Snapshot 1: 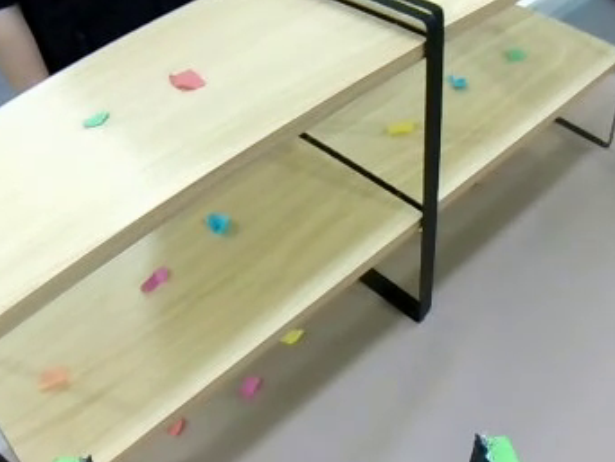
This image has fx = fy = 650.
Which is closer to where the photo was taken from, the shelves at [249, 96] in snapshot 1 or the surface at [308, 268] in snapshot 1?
shelves at [249, 96] in snapshot 1
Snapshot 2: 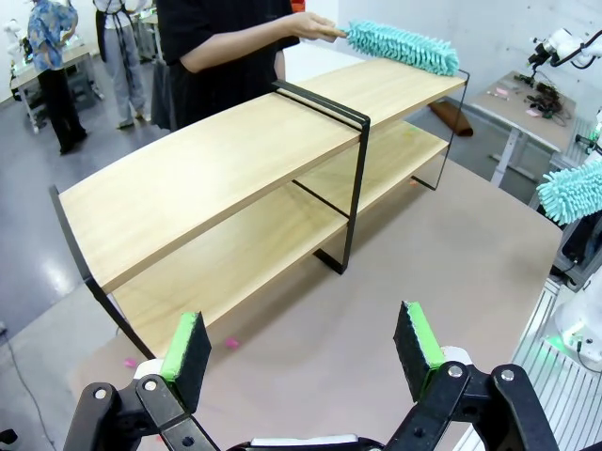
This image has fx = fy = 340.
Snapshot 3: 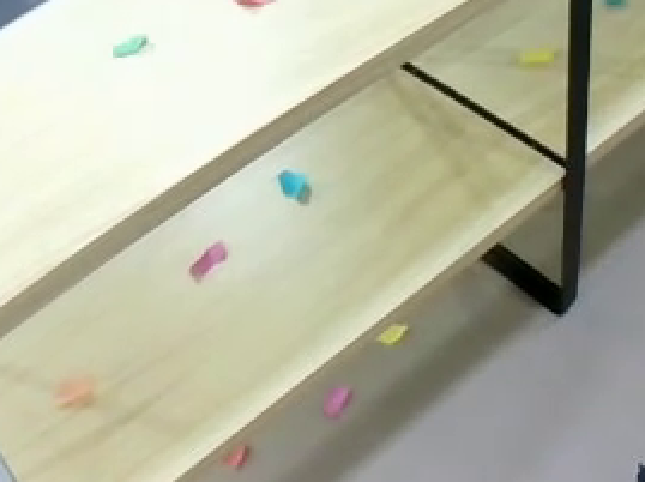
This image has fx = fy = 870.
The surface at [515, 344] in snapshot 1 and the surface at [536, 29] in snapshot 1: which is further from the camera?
surface at [536, 29] in snapshot 1
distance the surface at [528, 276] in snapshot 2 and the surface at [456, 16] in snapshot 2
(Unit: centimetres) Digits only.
292.4
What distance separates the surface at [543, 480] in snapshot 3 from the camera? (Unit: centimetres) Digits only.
59.5
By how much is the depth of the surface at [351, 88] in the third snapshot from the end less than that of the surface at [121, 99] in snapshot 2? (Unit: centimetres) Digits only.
208.9
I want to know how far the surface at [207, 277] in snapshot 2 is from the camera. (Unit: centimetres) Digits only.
51.6
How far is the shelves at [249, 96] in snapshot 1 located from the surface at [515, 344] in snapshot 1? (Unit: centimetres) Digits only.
41.0
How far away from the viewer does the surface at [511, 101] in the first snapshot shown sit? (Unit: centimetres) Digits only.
68.8
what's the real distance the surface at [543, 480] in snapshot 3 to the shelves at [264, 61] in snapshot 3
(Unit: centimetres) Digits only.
37.1
